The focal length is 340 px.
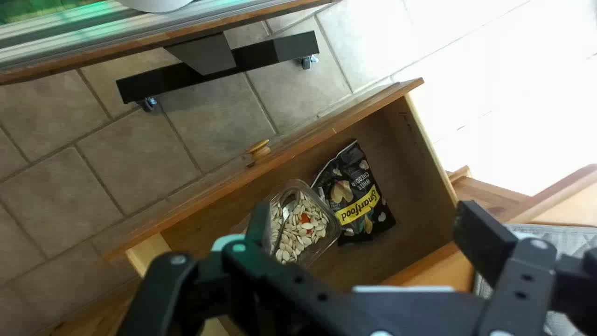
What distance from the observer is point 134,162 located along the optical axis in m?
1.22

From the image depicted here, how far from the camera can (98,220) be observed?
1245mm

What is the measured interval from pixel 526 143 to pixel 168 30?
141.0cm

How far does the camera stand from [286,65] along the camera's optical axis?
1.17 metres

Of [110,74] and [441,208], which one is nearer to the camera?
[441,208]

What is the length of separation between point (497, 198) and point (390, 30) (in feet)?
2.59

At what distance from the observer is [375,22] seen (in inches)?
46.63

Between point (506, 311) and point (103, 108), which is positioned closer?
point (506, 311)

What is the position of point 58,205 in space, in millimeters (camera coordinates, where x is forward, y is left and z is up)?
(1222, 864, -124)

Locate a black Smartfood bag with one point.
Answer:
(359, 196)

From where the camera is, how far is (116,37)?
1.319ft

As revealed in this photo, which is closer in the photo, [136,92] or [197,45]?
[197,45]

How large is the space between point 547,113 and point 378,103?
3.964 feet

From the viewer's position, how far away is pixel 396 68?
1223 millimetres

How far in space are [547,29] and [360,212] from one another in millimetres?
1218

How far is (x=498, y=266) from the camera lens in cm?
12.8

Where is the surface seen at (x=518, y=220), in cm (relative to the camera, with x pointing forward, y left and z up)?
(50.7, -32.3, -7.5)

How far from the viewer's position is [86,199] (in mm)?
1228
